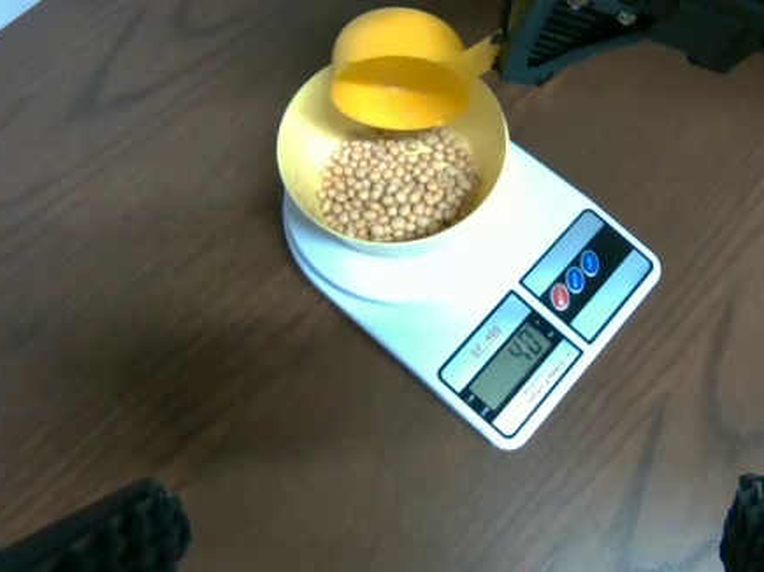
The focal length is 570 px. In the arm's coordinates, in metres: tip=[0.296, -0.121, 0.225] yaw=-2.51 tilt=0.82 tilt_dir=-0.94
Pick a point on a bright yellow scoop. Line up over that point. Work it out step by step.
Bright yellow scoop: pixel (406, 71)
Going straight down, the gripper lands at: (455, 527)
Error right in the image ≈ -0.025 m
Error up in the image ≈ 0.197 m
Image right, in the arm's axes = (cos(yaw), sin(yaw)) = (cos(-2.51), sin(-2.51)) = (-0.807, -0.590)
Image up, in the arm's axes = (-sin(yaw), cos(yaw)) = (0.590, -0.807)
Move = error right × image right + error up × image up = -0.025 × (-0.807, -0.590) + 0.197 × (0.590, -0.807) = (0.136, -0.144) m
Target = tip + move = (0.296, -0.121) + (0.136, -0.144) = (0.432, -0.265) m
Distance to move = √(0.136² + (-0.144)²) = 0.198 m
Lined up before the move (within 0.02 m)? 0.198 ≥ 0.02, so no
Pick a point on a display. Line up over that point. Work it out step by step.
Display: pixel (511, 365)
Going straight down, the gripper lands at: (455, 527)
Error right in the image ≈ 0.031 m
Error up in the image ≈ 0.086 m
Image right, in the arm's axes = (cos(yaw), sin(yaw)) = (cos(-2.51), sin(-2.51)) = (-0.807, -0.590)
Image up, in the arm's axes = (-sin(yaw), cos(yaw)) = (0.590, -0.807)
Move = error right × image right + error up × image up = 0.031 × (-0.807, -0.590) + 0.086 × (0.590, -0.807) = (0.026, -0.088) m
Target = tip + move = (0.296, -0.121) + (0.026, -0.088) = (0.322, -0.209) m
Distance to move = √(0.026² + (-0.088)²) = 0.092 m
Lined up before the move (within 0.02 m)? 0.092 ≥ 0.02, so no
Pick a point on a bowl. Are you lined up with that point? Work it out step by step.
Bowl: pixel (317, 125)
Going straight down, the gripper lands at: (455, 527)
Error right in the image ≈ -0.080 m
Error up in the image ≈ 0.209 m
Image right, in the arm's axes = (cos(yaw), sin(yaw)) = (cos(-2.51), sin(-2.51)) = (-0.807, -0.590)
Image up, in the arm's axes = (-sin(yaw), cos(yaw)) = (0.590, -0.807)
Move = error right × image right + error up × image up = -0.080 × (-0.807, -0.590) + 0.209 × (0.590, -0.807) = (0.188, -0.121) m
Target = tip + move = (0.296, -0.121) + (0.188, -0.121) = (0.484, -0.242) m
Distance to move = √(0.188² + (-0.121)²) = 0.224 m
Lined up (within 0.02 m)? 0.224 ≥ 0.02, so no
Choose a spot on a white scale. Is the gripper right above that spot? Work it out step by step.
White scale: pixel (496, 313)
Going straight down, the gripper lands at: (455, 527)
Error right in the image ≈ 0.022 m
Error up in the image ≈ 0.116 m
Image right, in the arm's axes = (cos(yaw), sin(yaw)) = (cos(-2.51), sin(-2.51)) = (-0.807, -0.590)
Image up, in the arm's axes = (-sin(yaw), cos(yaw)) = (0.590, -0.807)
Move = error right × image right + error up × image up = 0.022 × (-0.807, -0.590) + 0.116 × (0.590, -0.807) = (0.051, -0.107) m
Target = tip + move = (0.296, -0.121) + (0.051, -0.107) = (0.347, -0.228) m
Distance to move = √(0.051² + (-0.107)²) = 0.119 m
Lined up (within 0.02 m)? 0.119 ≥ 0.02, so no
